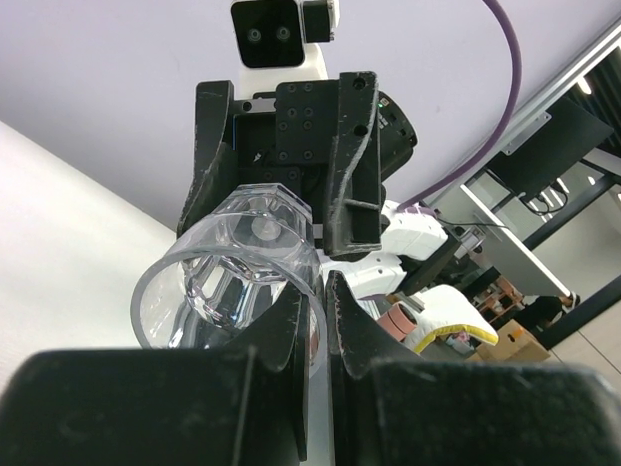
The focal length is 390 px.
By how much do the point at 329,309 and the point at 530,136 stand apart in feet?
2.95

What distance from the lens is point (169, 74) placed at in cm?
60.3

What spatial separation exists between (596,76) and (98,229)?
403.0cm

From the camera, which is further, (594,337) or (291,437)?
(594,337)

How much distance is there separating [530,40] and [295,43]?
0.62 metres

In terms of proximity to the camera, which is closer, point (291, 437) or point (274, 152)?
point (291, 437)

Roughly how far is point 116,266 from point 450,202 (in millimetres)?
728

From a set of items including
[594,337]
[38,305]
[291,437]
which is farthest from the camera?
[594,337]

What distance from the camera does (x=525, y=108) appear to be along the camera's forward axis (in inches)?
28.46

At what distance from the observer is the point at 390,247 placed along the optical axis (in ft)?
1.56

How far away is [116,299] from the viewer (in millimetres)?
476

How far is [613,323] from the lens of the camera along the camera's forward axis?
3.28 m

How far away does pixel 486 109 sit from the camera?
721 millimetres

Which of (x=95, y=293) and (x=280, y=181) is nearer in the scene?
(x=280, y=181)

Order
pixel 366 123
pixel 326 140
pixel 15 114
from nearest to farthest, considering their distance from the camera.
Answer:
pixel 366 123 → pixel 326 140 → pixel 15 114

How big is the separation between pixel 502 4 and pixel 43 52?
0.71 meters

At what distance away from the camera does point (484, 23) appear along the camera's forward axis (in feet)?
2.09

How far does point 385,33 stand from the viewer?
2.030 feet

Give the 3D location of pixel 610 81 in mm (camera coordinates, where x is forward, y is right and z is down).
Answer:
(3157, 2480, -1253)

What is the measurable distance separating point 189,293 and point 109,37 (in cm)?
57.5

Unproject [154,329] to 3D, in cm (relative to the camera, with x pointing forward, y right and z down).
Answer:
(13.3, -5.3, 3.3)

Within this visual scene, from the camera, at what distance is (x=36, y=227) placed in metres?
0.46

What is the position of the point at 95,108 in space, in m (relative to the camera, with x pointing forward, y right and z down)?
(0.609, -0.337, -0.195)
